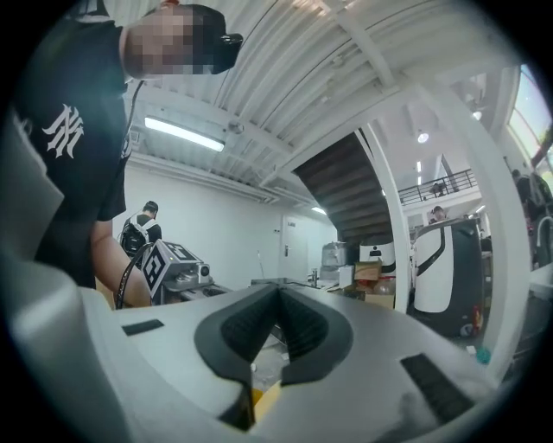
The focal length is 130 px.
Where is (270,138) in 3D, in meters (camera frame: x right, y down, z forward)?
(-0.054, -1.206, 1.804)

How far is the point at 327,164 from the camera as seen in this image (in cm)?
202.5

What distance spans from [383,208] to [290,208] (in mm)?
2545

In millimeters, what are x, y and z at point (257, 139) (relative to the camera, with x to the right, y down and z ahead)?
(-225, -1143, 1726)

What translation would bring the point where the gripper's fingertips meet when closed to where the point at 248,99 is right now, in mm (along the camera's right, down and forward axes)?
(-298, -1500, 1157)

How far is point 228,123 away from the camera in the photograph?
147.9cm

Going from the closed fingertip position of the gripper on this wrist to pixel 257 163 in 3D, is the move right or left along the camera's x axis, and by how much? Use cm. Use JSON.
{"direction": "left", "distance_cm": 30.8}

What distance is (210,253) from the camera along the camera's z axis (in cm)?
253.8

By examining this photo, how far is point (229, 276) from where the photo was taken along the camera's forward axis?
2.64 m

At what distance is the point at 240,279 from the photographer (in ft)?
9.04

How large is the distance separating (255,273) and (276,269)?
59.6 centimetres

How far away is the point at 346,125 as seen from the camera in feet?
4.16

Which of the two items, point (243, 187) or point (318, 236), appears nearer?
point (243, 187)

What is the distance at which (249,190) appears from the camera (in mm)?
2901

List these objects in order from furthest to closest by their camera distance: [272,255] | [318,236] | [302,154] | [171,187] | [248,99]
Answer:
[318,236]
[272,255]
[171,187]
[302,154]
[248,99]

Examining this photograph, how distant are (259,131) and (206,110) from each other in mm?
789

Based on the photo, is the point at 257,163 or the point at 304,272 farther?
the point at 304,272

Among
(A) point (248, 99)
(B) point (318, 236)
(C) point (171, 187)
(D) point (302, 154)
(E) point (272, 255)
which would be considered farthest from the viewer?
(B) point (318, 236)

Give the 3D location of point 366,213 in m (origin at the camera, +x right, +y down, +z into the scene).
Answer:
(1.813, -0.116, 2.256)

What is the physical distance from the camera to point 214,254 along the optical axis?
8.461ft

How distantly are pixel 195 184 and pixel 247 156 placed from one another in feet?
4.44

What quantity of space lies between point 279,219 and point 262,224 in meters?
0.59

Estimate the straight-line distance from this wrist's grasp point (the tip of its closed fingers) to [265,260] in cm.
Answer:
325.8

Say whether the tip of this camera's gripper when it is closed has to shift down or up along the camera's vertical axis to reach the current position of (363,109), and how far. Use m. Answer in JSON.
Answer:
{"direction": "up", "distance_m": 1.279}

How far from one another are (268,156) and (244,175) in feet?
2.77

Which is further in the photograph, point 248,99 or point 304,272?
point 304,272

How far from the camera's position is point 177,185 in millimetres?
2418
